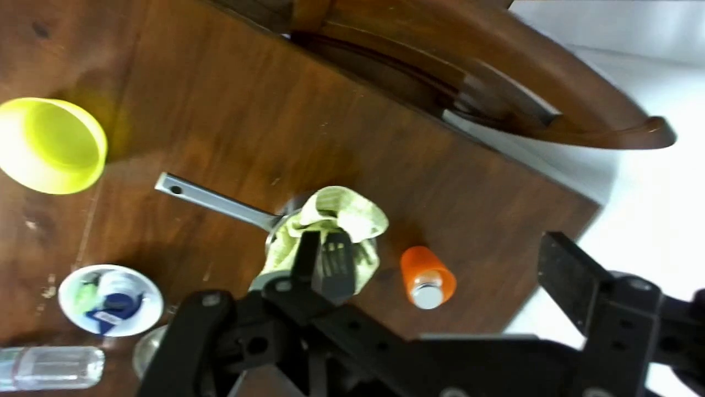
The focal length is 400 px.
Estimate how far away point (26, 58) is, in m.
0.483
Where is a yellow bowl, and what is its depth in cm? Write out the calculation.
Pixel: (52, 135)
Opposite edges: (53, 99), (53, 193)
Span in pixels = 193 − 99 = 94 px
Real span ≈ 11.8 cm
Distance = focal length × real span / span in pixels = 400 × 11.8 / 94 = 50.2 cm
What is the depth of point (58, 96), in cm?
50.6
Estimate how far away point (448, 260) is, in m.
0.732
